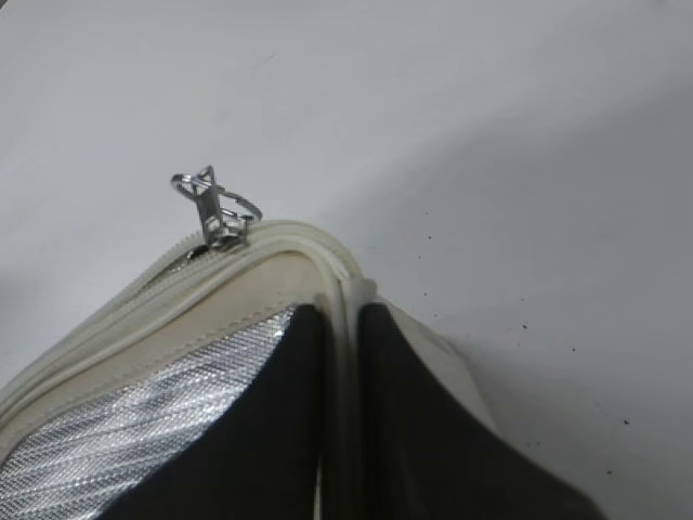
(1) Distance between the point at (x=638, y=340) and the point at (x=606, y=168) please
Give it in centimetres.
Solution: 7.6 cm
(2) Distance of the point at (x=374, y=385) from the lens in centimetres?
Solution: 8.9 cm
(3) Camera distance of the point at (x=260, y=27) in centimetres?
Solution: 36.1 cm
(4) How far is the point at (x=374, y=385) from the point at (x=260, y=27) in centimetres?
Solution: 32.7 cm
